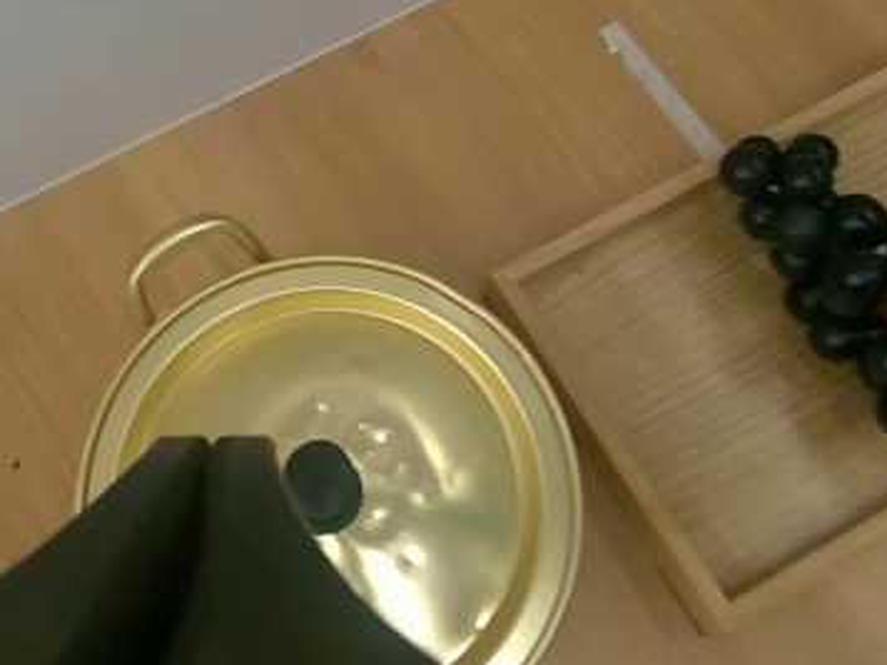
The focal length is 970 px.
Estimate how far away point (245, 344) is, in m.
0.357
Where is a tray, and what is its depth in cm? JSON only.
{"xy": [743, 447], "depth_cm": 38.8}
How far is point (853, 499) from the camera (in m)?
0.376
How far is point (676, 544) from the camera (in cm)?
36.0
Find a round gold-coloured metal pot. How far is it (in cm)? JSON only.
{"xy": [362, 357], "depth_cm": 35.0}
